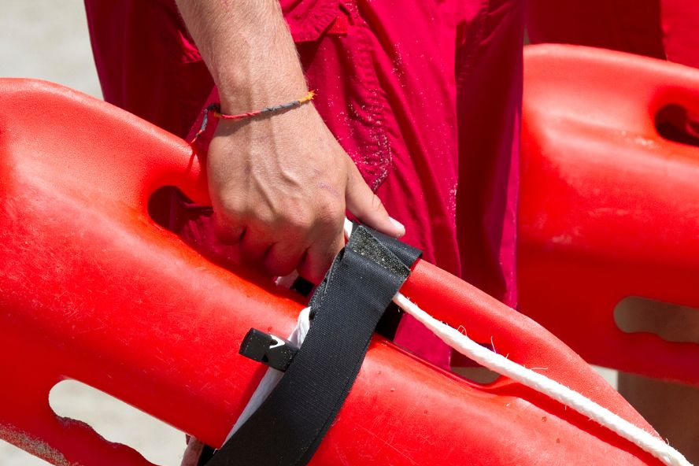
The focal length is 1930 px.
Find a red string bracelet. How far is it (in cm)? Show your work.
Pixel: (249, 113)
Edge pixels: (200, 123), (313, 98)
Apparent size = √((313 - 200)² + (123 - 98)²) = 116 px
Physical size ≈ 7.0 cm
Depth = focal length · physical size / apparent size = 1930 · 7.0 / 116 = 116.5 cm
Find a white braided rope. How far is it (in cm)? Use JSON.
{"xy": [618, 426], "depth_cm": 121.4}
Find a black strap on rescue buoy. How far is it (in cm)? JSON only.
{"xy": [294, 401], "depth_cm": 115.8}
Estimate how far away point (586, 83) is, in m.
1.501
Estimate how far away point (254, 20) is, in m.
1.146
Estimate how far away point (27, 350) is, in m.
1.177
